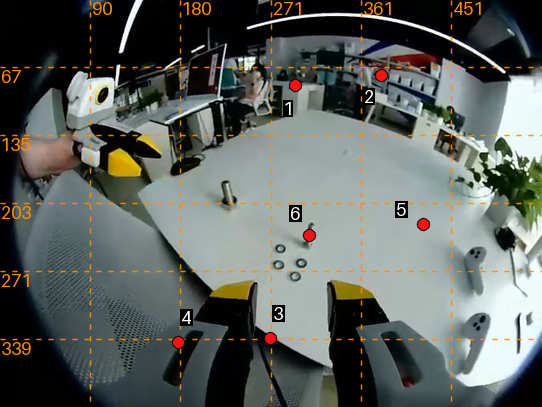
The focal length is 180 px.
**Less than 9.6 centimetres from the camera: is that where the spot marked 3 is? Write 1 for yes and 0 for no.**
0

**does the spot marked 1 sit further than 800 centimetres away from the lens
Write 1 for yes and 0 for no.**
0

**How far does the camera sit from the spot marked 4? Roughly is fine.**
4 centimetres.

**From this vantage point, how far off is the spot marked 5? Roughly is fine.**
35 centimetres.

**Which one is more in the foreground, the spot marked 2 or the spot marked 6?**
The spot marked 6.

